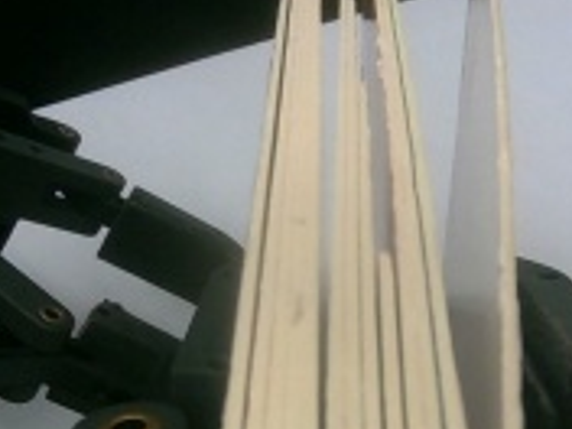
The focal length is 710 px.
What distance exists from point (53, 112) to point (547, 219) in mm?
248

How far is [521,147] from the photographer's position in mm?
328

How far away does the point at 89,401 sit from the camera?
0.149 meters

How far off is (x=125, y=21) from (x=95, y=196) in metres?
1.017

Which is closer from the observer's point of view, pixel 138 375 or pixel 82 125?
pixel 138 375

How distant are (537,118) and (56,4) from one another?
89.5cm

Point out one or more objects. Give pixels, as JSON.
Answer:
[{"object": "book", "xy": [346, 199]}]

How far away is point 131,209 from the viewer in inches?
8.13

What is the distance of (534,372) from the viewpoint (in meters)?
0.081

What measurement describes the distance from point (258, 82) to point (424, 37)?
0.116 meters

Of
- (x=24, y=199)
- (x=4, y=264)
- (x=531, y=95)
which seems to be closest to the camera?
(x=4, y=264)

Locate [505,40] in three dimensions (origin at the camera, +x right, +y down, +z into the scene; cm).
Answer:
(13.4, -10.6, 43.3)

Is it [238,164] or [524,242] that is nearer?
[524,242]

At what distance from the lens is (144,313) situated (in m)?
0.245

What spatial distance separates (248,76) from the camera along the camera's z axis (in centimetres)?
39.9

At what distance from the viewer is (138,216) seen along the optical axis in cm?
20.8

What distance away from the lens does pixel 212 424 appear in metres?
0.072

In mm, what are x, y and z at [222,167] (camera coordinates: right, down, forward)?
(-28, -21, 323)
